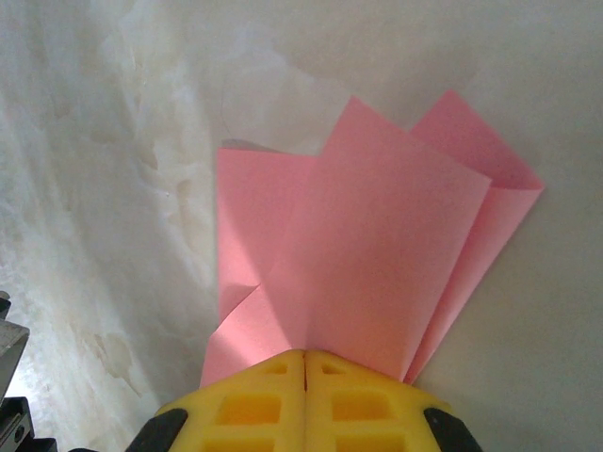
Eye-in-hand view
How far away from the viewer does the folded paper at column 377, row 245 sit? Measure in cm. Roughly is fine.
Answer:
7 cm
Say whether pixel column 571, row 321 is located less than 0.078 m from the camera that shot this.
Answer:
yes
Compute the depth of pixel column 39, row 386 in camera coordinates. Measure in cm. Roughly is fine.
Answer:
30 cm
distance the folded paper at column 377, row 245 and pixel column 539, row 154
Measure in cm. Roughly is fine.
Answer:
3 cm
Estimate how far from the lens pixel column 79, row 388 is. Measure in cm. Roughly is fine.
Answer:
23 cm
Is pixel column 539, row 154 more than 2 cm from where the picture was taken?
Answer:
yes
